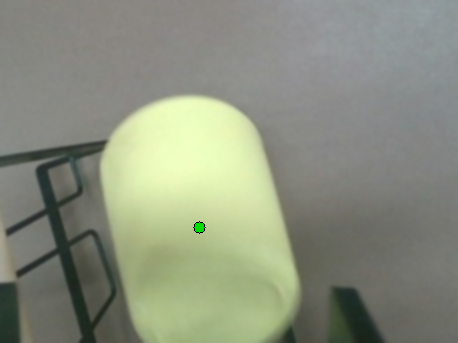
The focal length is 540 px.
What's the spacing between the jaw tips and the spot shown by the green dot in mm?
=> 34 millimeters
